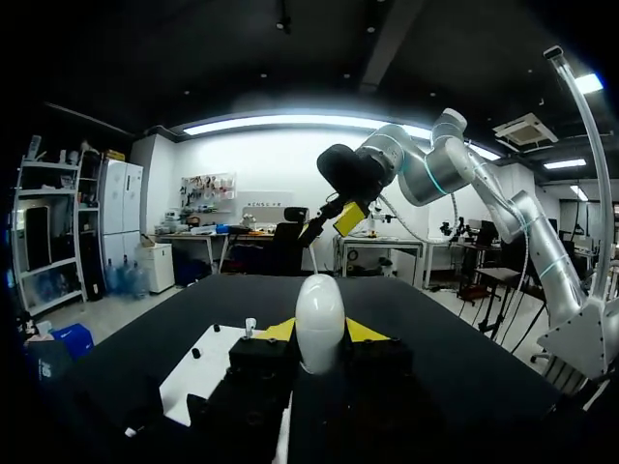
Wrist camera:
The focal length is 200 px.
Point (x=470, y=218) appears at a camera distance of 3.10 metres.
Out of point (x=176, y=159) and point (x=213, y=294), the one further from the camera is point (x=176, y=159).
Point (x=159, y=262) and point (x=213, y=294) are 2.34 metres apart.
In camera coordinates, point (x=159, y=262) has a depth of 1.97 metres.
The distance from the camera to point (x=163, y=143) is 2.54 metres.
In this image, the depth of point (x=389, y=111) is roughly 2.52 metres.
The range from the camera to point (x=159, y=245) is 2.07 metres.
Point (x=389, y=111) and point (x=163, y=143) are 3.93 metres apart.
